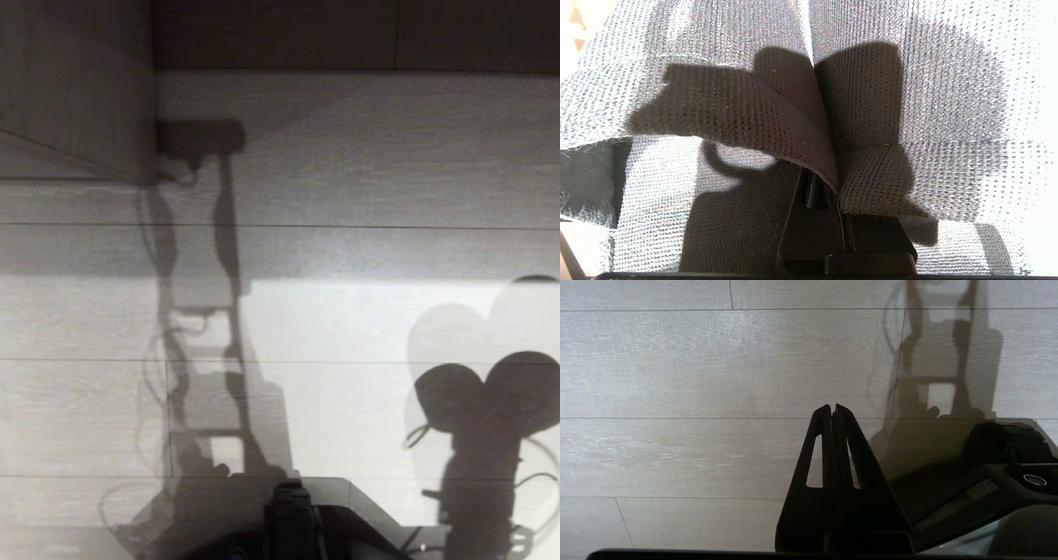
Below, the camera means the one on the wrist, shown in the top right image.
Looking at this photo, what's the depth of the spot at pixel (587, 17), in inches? About 15.9 in.
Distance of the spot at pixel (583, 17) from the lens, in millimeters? About 406 mm.
